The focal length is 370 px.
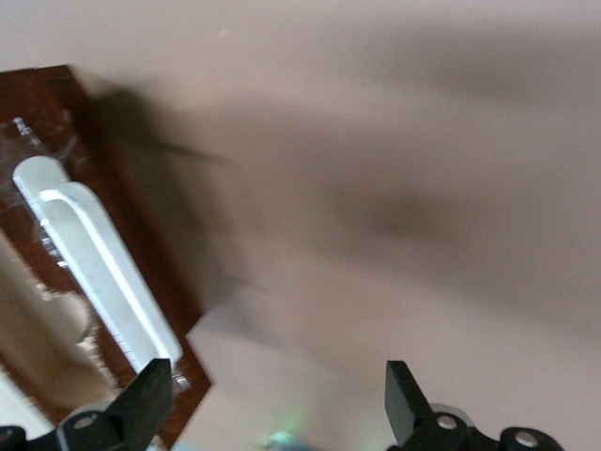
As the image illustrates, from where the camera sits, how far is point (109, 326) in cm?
28.7

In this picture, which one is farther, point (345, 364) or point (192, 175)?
point (345, 364)

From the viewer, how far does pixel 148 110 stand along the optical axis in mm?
375

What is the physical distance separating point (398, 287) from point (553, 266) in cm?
13.6

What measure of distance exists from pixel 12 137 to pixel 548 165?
0.382 metres

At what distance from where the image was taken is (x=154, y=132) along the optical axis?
0.389 m

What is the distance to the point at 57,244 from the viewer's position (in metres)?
0.255

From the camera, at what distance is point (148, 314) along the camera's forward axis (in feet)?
0.976

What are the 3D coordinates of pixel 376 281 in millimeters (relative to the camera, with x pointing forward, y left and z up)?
(381, -76, -53)

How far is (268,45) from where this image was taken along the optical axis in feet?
0.956

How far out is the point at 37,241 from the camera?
0.836 ft

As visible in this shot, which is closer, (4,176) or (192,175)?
(4,176)

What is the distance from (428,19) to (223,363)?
55.7 cm

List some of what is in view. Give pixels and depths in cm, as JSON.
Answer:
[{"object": "white bar handle", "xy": [103, 272], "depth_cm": 27.6}]

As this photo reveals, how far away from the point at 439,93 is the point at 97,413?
0.270m

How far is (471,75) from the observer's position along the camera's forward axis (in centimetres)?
24.8

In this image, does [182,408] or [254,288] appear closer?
[182,408]

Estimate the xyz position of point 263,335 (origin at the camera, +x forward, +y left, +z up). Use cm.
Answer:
(51.6, 5.6, -14.9)
